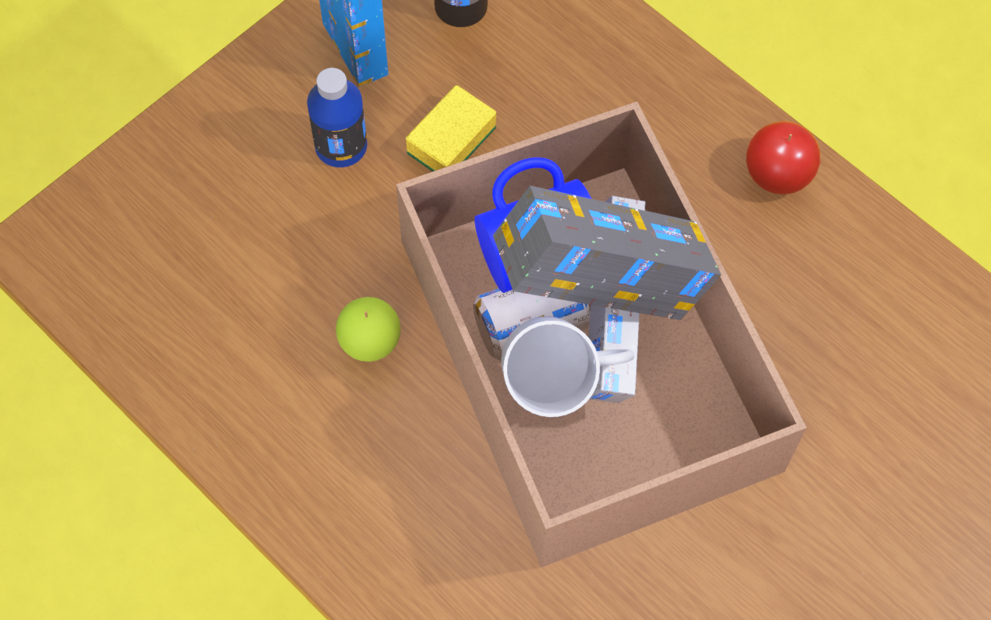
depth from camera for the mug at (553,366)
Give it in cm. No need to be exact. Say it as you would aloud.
One hundred fifty-six centimetres.
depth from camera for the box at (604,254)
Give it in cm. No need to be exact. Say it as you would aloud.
One hundred forty-five centimetres.
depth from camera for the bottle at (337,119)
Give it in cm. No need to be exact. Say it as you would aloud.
One hundred sixty-six centimetres.
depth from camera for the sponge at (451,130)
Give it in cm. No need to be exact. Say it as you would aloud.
One hundred seventy-two centimetres.
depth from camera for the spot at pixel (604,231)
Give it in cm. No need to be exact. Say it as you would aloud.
One hundred forty-seven centimetres.
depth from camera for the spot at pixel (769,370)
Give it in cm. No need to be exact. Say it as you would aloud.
One hundred fifty-one centimetres.
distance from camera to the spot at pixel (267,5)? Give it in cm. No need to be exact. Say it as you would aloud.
Two hundred sixty-nine centimetres.
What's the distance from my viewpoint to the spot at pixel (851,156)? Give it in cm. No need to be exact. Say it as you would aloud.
Two hundred fifty-seven centimetres.
